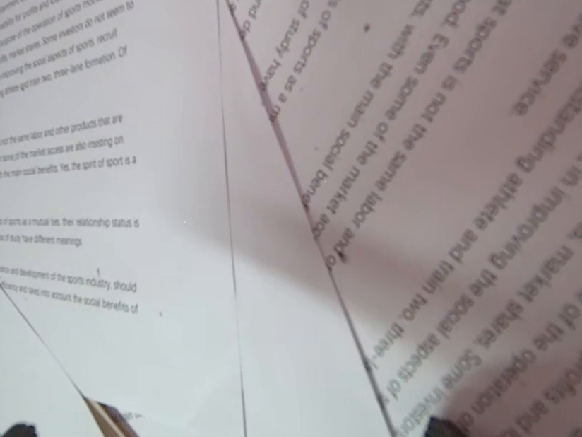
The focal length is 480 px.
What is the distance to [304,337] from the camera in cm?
11.9

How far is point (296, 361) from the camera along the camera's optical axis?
0.121 m

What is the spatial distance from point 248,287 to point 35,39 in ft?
0.414

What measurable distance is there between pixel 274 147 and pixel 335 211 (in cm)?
2.1

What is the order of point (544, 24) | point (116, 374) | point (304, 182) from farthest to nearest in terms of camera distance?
point (116, 374), point (304, 182), point (544, 24)

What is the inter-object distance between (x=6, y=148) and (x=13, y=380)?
0.094 m

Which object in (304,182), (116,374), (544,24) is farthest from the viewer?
(116,374)

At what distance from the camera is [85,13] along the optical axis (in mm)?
150

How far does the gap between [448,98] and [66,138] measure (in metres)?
0.131

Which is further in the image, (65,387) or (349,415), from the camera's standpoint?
(65,387)

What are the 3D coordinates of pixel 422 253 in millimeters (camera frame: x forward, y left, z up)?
(102, -26, -6)

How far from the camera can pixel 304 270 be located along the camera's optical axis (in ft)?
0.382

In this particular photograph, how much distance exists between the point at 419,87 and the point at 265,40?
40 millimetres

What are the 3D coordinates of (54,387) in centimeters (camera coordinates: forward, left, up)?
(18.1, 9.3, -6.2)

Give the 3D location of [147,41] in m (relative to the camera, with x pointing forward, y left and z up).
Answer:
(0.136, 0.044, 0.050)

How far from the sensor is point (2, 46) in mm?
181

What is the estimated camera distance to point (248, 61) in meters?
0.118

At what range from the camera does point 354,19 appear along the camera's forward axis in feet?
0.339

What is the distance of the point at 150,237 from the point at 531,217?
10.1cm

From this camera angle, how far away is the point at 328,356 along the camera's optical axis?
116 millimetres

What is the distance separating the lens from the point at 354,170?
4.22 inches

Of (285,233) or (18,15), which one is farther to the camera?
(18,15)
